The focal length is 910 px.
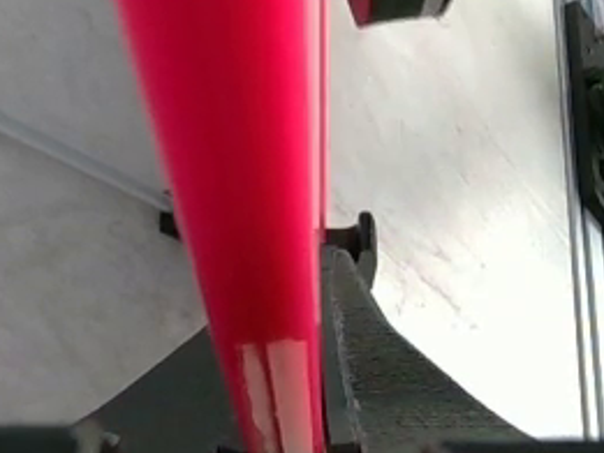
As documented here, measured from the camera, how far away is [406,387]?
0.089 m

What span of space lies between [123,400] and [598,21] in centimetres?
61.5

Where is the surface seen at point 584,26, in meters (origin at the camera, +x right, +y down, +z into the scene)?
(0.192, -0.136, 0.606)

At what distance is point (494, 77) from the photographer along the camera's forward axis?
0.483 m

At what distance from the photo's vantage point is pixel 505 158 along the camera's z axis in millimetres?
463

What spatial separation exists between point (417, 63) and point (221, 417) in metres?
0.350

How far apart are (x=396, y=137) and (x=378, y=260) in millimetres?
65

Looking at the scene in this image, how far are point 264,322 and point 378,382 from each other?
28mm

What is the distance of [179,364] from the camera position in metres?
0.096

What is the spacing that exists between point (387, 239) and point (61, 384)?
16.4cm

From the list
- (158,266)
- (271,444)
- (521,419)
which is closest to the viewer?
(271,444)

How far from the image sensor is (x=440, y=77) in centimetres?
42.8

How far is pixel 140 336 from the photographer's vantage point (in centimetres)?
23.1

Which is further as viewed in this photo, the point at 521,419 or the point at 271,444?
the point at 521,419

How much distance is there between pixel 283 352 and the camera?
0.229 ft

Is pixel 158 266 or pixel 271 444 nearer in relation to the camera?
pixel 271 444

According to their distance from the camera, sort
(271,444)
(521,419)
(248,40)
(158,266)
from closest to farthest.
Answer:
(248,40) < (271,444) < (158,266) < (521,419)

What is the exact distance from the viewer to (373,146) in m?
0.356

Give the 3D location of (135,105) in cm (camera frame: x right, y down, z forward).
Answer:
(-4.6, -3.4, 25.1)

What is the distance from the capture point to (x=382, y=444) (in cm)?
7.3

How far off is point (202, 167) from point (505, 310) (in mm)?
370

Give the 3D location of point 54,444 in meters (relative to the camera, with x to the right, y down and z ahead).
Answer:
(-0.009, 0.008, 0.034)
